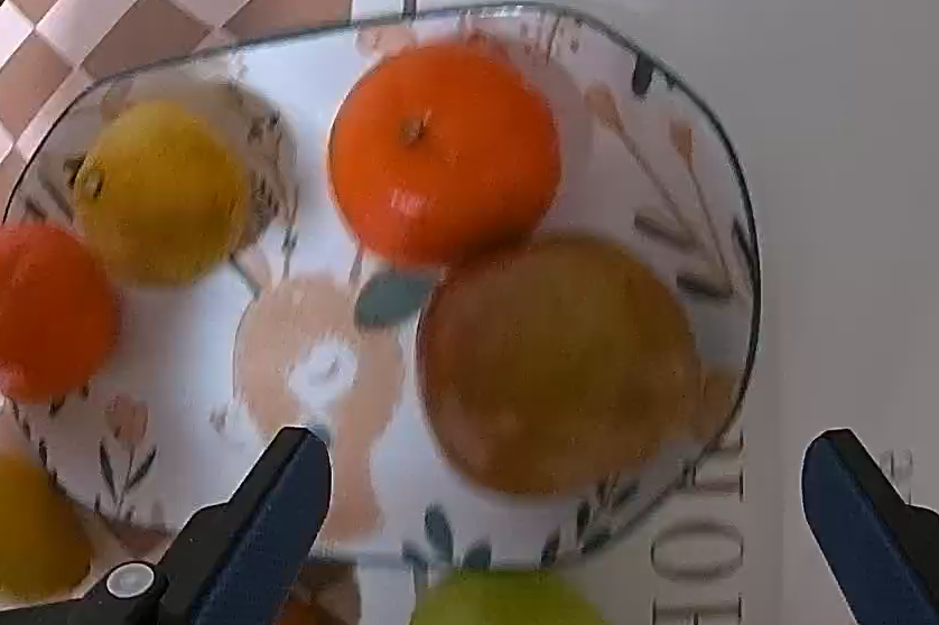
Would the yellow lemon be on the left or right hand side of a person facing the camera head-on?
right
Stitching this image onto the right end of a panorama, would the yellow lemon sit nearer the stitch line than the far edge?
yes
